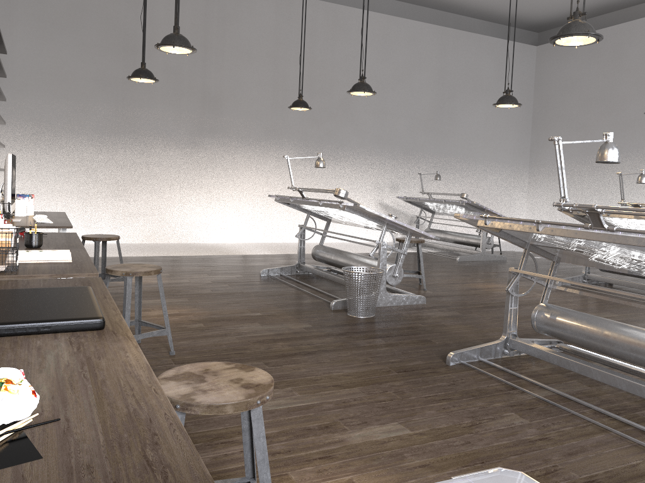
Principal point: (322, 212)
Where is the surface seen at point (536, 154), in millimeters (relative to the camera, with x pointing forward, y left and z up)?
(12317, -4736, 1283)

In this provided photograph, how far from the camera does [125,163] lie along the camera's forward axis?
28.5ft

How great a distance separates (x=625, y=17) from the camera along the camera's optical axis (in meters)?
11.2

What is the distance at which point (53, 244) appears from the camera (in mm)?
3025

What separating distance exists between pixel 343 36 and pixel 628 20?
581 centimetres

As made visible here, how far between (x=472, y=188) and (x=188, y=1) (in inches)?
264

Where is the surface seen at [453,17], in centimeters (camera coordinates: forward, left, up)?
(1201, -283, 419)

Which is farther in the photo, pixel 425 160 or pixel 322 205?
pixel 425 160

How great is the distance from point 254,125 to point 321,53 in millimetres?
1862

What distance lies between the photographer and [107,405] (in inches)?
36.9

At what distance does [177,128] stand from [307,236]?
2975mm

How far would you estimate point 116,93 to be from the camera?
28.1 ft

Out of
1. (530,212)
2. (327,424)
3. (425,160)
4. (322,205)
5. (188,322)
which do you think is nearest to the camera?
(327,424)

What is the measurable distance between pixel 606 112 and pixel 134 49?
872cm

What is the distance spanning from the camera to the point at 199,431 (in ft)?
7.62

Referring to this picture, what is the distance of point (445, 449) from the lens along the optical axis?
89.2 inches

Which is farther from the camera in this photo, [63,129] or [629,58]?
[629,58]

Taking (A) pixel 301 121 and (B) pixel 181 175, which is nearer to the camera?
(B) pixel 181 175

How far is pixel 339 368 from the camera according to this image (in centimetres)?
320

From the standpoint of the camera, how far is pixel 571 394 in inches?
117

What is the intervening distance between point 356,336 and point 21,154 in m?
6.40

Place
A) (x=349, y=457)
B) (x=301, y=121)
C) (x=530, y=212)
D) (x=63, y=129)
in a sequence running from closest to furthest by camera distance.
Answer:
(x=349, y=457) → (x=63, y=129) → (x=301, y=121) → (x=530, y=212)

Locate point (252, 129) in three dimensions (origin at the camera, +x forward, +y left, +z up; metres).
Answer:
(9.56, 1.20, 1.43)
